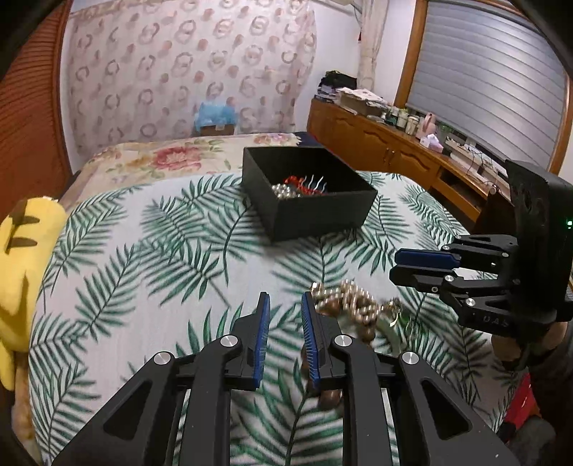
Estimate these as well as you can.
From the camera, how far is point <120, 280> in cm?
16.2

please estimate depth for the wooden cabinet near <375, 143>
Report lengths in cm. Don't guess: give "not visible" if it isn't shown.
143.0

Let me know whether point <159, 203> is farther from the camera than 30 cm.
No.

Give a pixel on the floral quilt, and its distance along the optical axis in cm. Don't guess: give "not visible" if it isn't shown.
<162, 158>, 93.8 cm

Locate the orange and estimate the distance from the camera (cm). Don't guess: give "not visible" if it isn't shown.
not visible

